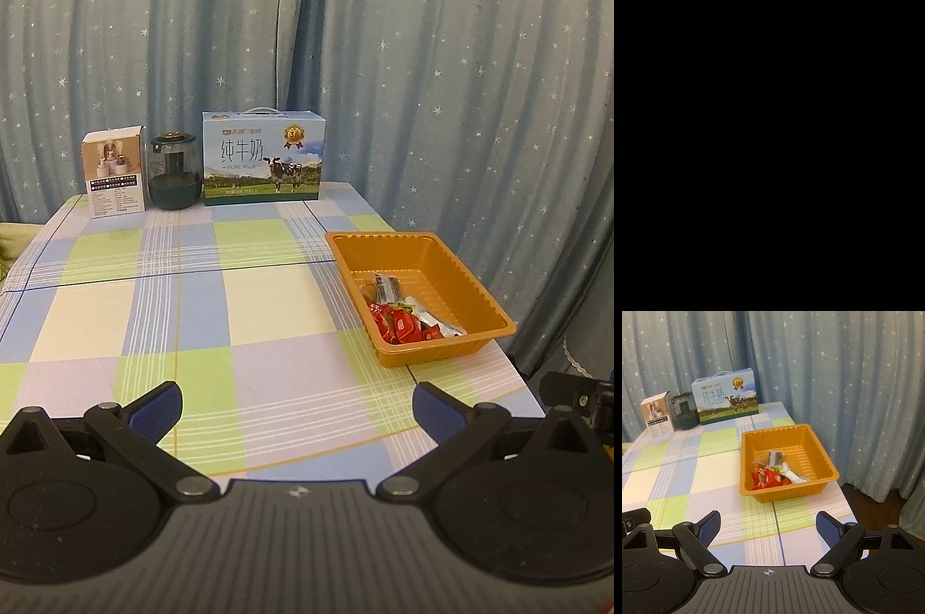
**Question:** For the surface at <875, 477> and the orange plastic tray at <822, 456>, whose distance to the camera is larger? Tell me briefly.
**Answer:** The surface at <875, 477> is deeper.

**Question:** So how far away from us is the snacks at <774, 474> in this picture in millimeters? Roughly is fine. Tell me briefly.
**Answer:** Its depth is about 449 millimetres.

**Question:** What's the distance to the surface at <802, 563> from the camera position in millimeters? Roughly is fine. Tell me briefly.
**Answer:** I'd estimate 310 millimetres.

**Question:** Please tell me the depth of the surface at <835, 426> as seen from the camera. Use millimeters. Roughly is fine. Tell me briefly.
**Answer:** I'd say 1042 millimetres.

